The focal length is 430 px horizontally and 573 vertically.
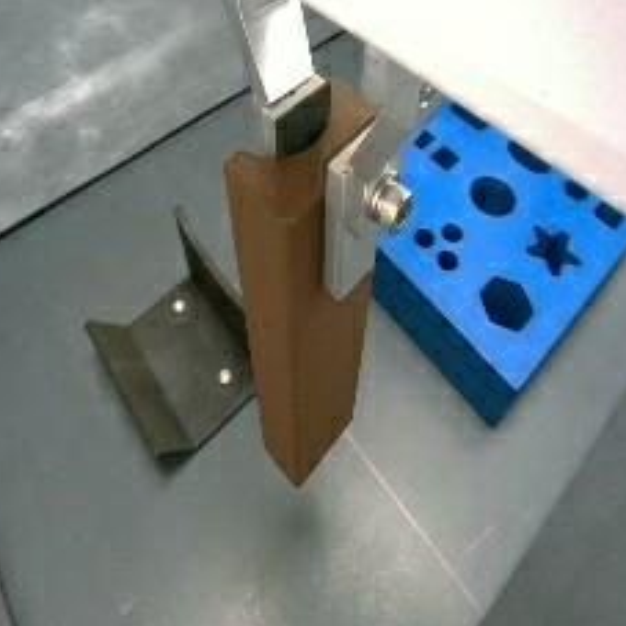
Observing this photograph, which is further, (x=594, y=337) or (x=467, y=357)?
(x=594, y=337)

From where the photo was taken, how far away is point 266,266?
0.480ft

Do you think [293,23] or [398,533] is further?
[398,533]

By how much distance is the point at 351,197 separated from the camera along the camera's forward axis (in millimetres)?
126

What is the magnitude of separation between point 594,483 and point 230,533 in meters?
0.272

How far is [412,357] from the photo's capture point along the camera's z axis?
391 mm

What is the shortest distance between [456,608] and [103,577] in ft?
0.829

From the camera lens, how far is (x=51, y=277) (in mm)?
428

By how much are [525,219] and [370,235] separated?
0.310 m

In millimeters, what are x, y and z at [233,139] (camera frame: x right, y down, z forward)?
(-99, -160, 529)

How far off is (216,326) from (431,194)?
0.223 m

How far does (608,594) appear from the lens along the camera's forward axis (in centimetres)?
25.8

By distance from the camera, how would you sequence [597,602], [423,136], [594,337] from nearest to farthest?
1. [597,602]
2. [594,337]
3. [423,136]

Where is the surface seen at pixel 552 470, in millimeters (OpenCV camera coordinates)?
(192, 94, 344)

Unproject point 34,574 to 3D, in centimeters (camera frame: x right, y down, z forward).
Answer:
(-20.3, 14.4, 30.2)

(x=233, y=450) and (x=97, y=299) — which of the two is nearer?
(x=233, y=450)

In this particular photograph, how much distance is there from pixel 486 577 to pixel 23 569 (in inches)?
13.29

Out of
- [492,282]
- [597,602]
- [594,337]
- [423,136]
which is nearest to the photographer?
[597,602]

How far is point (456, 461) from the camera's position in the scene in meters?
0.347

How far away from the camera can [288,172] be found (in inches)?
5.38

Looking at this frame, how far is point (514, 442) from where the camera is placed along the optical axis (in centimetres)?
35.5

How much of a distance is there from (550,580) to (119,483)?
12.43 inches

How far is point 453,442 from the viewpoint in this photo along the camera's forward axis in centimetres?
35.4
